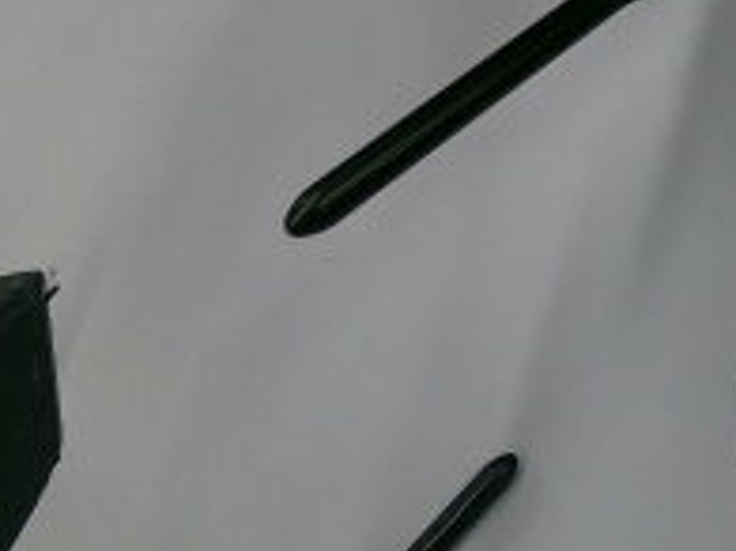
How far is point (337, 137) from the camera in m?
0.254

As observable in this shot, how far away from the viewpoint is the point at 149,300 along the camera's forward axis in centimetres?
25.5

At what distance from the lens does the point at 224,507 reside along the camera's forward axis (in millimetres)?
223

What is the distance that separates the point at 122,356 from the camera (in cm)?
25.1

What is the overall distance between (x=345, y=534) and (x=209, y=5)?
0.189m

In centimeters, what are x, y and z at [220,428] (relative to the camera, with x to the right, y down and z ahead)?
(-4.2, 4.3, 23.2)

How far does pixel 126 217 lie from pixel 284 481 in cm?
10.6

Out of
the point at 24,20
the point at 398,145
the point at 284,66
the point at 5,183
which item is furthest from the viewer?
the point at 24,20

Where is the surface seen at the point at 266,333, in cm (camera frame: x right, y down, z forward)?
(-3.0, 1.7, 23.8)

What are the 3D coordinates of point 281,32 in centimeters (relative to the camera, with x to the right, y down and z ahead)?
(-3.0, -8.3, 27.5)

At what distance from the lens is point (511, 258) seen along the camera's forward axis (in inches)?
8.76

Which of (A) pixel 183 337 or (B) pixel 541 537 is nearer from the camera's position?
(B) pixel 541 537

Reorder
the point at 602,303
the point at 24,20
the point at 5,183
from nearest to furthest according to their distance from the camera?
the point at 602,303 → the point at 5,183 → the point at 24,20

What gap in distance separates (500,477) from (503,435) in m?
0.011

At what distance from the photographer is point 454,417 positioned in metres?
0.213

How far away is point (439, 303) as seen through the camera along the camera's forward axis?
0.224m

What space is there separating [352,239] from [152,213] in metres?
0.072

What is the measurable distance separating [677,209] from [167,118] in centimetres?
16.6

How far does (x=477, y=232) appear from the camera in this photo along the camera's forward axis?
228 mm

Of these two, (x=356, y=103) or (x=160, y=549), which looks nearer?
(x=160, y=549)

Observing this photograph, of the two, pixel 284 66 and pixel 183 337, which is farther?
pixel 284 66

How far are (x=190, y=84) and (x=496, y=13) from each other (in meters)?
0.106

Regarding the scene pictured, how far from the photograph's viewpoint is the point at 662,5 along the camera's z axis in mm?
234
